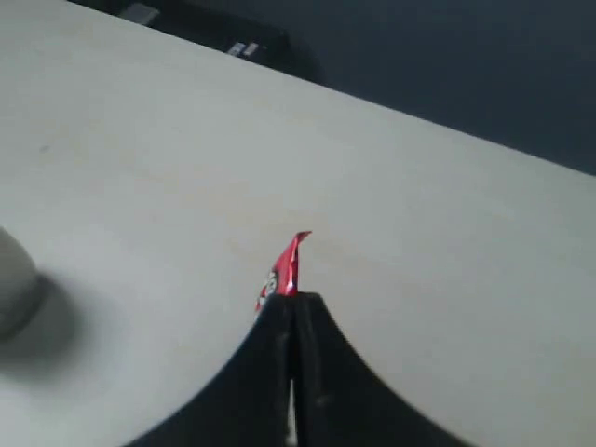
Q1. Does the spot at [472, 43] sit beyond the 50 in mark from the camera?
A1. No.

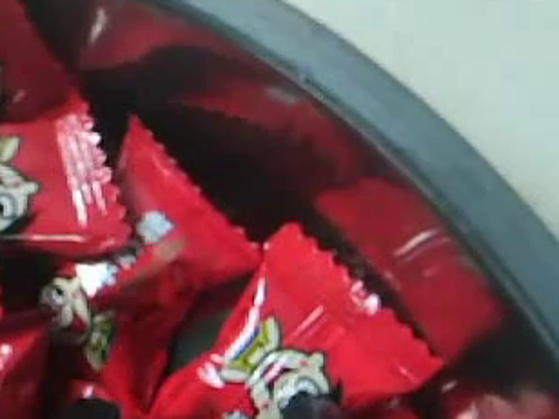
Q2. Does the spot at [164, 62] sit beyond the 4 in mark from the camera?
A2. Yes.

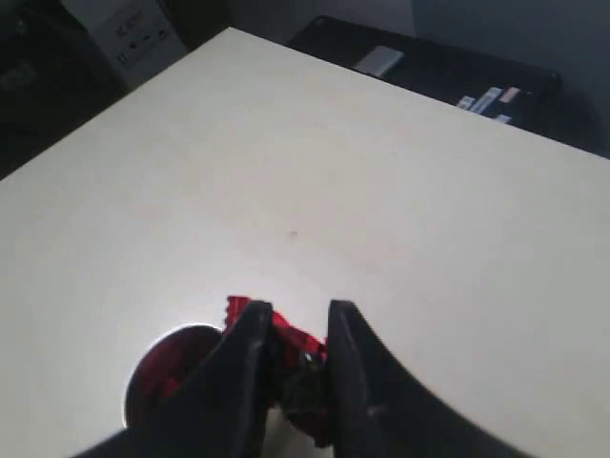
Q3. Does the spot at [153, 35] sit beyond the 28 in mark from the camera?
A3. Yes.

